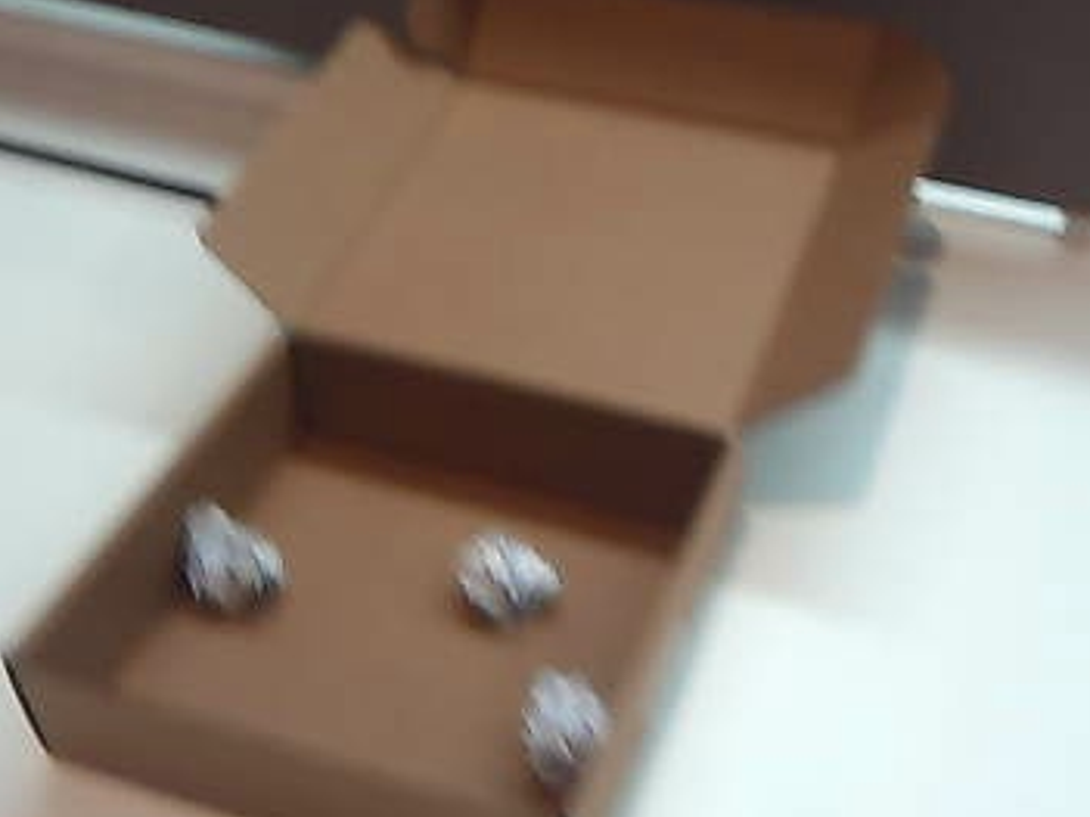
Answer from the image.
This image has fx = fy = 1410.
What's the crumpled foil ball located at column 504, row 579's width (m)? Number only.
0.039
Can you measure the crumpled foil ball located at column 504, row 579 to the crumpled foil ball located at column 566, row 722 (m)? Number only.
0.078
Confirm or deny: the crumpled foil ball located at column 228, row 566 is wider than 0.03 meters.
Yes.
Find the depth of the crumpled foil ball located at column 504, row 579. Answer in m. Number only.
0.543
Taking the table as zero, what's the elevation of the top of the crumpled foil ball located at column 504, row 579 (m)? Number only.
0.026
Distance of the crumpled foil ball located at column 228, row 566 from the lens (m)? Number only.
0.542
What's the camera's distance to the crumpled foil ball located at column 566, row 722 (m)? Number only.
0.482
